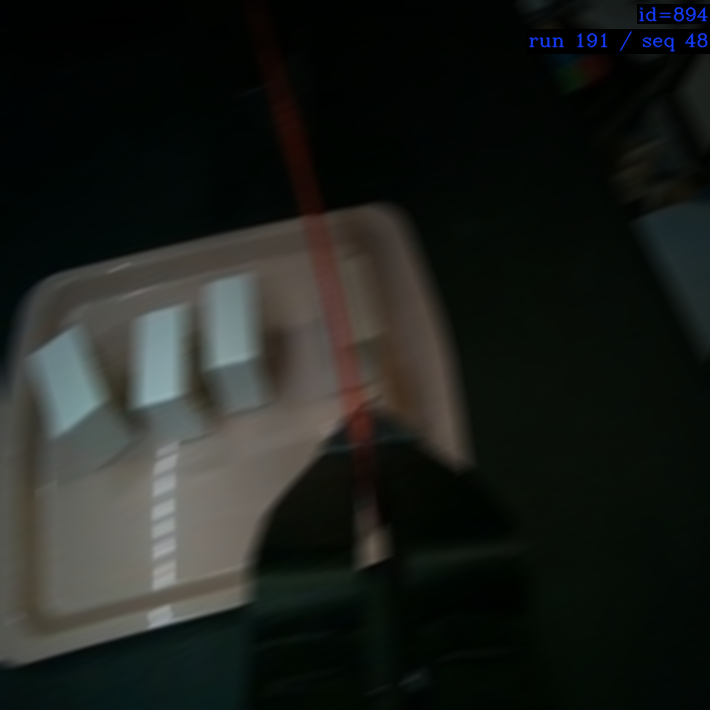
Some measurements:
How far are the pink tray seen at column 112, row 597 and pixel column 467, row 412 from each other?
21.1 centimeters

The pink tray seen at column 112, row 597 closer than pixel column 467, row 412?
yes

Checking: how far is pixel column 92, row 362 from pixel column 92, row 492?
5.7 centimeters

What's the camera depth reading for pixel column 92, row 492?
24.2 centimeters

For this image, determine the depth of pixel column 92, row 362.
23.0 centimeters

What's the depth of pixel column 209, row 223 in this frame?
31.8 centimeters

